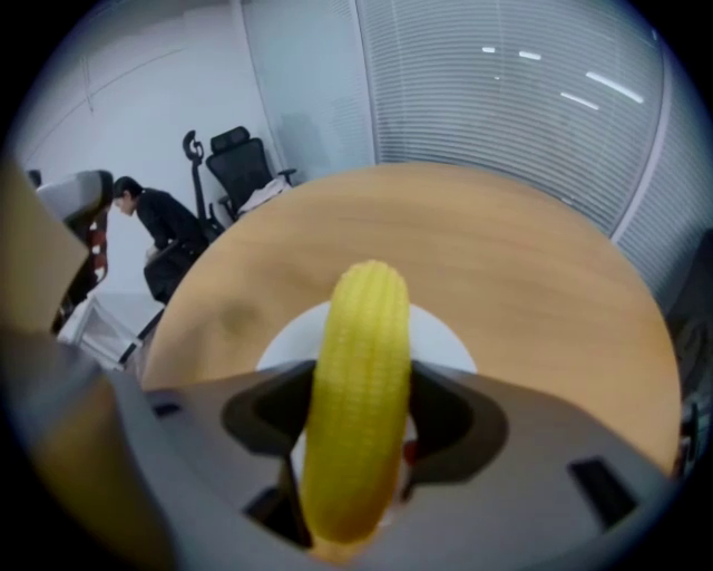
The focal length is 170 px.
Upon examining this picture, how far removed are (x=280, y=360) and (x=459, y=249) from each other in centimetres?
22.0

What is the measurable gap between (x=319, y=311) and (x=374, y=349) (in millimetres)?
69

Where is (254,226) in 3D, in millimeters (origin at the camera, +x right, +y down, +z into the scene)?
(-207, -108, 292)

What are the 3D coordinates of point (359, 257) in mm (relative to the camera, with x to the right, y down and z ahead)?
(0, -29, 195)

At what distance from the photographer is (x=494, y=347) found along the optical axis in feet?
0.353

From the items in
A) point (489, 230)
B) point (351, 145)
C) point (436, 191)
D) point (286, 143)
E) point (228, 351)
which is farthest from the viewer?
point (286, 143)

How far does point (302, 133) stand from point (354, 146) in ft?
1.656

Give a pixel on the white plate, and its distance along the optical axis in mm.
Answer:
(442,334), 105 mm

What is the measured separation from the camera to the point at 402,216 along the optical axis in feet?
0.814

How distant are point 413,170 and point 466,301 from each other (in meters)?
0.472

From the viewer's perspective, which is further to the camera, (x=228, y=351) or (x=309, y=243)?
(x=309, y=243)

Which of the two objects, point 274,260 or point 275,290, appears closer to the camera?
point 275,290

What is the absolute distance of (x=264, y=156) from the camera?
3.865ft

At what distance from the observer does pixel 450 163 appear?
53.5cm

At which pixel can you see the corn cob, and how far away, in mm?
[360,379], 73 mm

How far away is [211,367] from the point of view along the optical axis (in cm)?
11.8

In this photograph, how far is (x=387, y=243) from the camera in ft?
0.678

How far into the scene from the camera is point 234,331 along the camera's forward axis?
5.65 inches

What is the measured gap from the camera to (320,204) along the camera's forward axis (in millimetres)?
318
